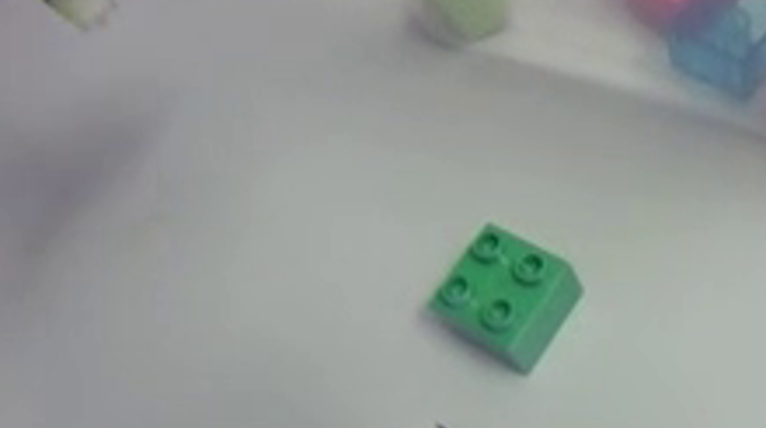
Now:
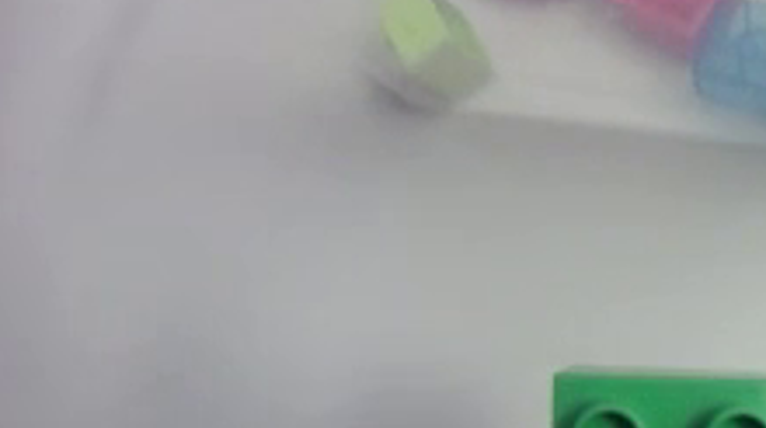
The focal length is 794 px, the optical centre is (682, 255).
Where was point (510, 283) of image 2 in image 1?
[466, 196]
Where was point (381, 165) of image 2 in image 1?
[395, 84]
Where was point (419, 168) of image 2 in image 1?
[425, 91]
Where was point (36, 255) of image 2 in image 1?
[87, 107]
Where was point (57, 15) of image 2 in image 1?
out of view
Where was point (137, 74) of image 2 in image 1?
out of view
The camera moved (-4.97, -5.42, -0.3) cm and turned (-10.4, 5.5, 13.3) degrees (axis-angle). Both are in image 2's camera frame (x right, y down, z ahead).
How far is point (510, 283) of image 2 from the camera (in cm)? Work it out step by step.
In image 1: (466, 196)
Lens distortion: small
Without the rotation = (466, 196) rotated by (10.4, -5.5, -13.3) degrees = (350, 109)
Shift in y = 109 - 283 = -174 px
Pixels from centre = 109 - 255 = -146 px
Depth = (focal length * move down - pixels from centre * move ahead) / shift = (794 * (-5.42) - (-146) * (-0.3)) / (-174) = (-4303.48 - 43.8) / (-174) = -4347.28 / (-174) = 25.0 cm
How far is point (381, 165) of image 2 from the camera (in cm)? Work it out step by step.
In image 1: (395, 84)
Lens distortion: too large to triangulate
Depth by eye ~ 26.7 cm
